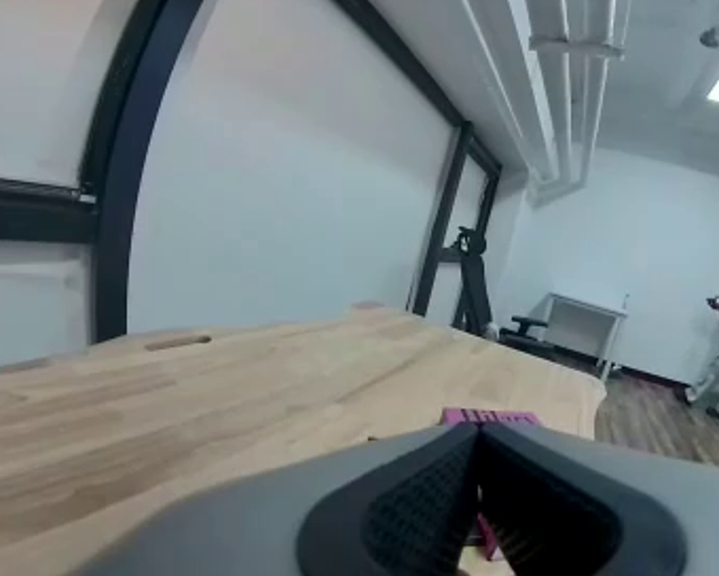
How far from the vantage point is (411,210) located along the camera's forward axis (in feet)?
5.977

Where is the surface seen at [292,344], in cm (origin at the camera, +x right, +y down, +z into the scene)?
(-13.9, 11.4, 68.7)

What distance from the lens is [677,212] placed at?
2.223 meters

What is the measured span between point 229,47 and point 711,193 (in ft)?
14.077

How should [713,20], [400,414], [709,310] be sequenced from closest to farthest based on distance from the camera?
[400,414]
[713,20]
[709,310]

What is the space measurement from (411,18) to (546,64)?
0.742 m

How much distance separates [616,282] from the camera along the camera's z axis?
267.1 cm

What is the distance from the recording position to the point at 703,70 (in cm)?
144.1

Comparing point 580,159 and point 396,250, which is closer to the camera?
point 396,250

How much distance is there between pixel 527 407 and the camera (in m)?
0.538

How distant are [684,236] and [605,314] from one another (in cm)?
130.1

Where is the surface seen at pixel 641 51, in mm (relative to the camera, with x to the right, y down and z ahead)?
(2449, -2307, 1738)

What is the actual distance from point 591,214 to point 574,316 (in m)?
1.208

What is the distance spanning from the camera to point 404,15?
3.333ft

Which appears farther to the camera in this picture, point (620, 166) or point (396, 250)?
point (620, 166)

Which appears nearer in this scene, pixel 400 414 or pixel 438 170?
pixel 400 414

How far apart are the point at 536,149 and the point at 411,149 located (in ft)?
4.690

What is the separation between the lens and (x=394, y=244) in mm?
1794

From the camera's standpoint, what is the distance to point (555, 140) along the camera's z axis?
2.080m

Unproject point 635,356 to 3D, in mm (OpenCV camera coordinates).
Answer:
(2918, 834, 2567)

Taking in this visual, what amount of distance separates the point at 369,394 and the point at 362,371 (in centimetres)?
8.3

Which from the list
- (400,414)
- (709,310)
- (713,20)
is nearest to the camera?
(400,414)

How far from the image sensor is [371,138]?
53.51 inches
